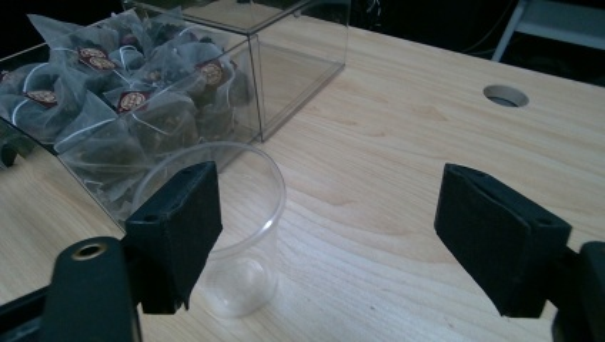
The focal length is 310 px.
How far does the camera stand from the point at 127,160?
0.642 ft

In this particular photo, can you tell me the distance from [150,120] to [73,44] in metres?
0.108

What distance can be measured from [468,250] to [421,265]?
0.145 metres

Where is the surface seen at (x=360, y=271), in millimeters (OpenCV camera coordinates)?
(40, 70, 214)

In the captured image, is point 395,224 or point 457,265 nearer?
point 457,265

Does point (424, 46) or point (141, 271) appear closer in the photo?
point (141, 271)

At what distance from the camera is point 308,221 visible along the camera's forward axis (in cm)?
24.4

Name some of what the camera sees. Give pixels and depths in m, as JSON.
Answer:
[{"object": "cup", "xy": [236, 214], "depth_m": 0.249}, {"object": "box", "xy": [286, 64], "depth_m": 0.291}, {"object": "tea bags", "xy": [134, 100], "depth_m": 0.199}]

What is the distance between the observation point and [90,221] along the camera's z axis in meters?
0.245

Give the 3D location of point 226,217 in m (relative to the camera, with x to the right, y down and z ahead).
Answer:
(-0.060, 0.037, 0.248)

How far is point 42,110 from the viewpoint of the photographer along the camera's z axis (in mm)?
190

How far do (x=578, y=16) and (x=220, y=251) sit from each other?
6.706ft

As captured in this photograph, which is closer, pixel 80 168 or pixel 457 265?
pixel 80 168

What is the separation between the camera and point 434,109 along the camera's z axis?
0.351 metres

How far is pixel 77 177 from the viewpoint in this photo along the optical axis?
0.177 m

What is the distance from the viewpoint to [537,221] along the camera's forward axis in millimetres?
65

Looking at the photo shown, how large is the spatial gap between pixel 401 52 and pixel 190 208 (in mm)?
448

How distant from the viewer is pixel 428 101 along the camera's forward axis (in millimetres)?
360
